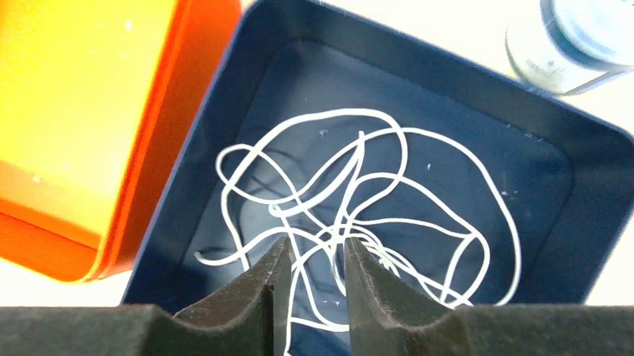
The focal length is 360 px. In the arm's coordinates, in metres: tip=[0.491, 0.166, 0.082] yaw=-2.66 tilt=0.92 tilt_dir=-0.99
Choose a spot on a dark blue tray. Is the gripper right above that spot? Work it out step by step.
Dark blue tray: at (315, 60)
Going straight down, the gripper lands at: (331, 234)
Gap right in the image: about -0.008 m
Gap up in the image: about 0.100 m
Image right, in the arm's axes = (cos(yaw), sin(yaw)) = (cos(-2.66), sin(-2.66)) = (-0.886, -0.463)
Image up, in the arm's axes = (-sin(yaw), cos(yaw)) = (0.463, -0.886)
Move = gap right * image right + gap up * image up = -0.008 * (-0.886, -0.463) + 0.100 * (0.463, -0.886) = (0.053, -0.085) m
Target = tip + move = (0.491, 0.166) + (0.053, -0.085) = (0.544, 0.081) m
Length of the move = sqrt(0.053^2 + (-0.085)^2) = 0.100 m
Lined up (within 0.02 m)? 0.100 >= 0.02, so no
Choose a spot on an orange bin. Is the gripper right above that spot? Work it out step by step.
Orange bin: at (86, 73)
Going straight down, the gripper lands at: (331, 234)
Gap right in the image: about -0.156 m
Gap up in the image: about 0.101 m
Image right, in the arm's axes = (cos(yaw), sin(yaw)) = (cos(-2.66), sin(-2.66)) = (-0.886, -0.463)
Image up, in the arm's axes = (-sin(yaw), cos(yaw)) = (0.463, -0.886)
Move = gap right * image right + gap up * image up = -0.156 * (-0.886, -0.463) + 0.101 * (0.463, -0.886) = (0.185, -0.017) m
Target = tip + move = (0.491, 0.166) + (0.185, -0.017) = (0.676, 0.149) m
Length of the move = sqrt(0.185^2 + (-0.017)^2) = 0.186 m
Lined up (within 0.02 m)? 0.186 >= 0.02, so no
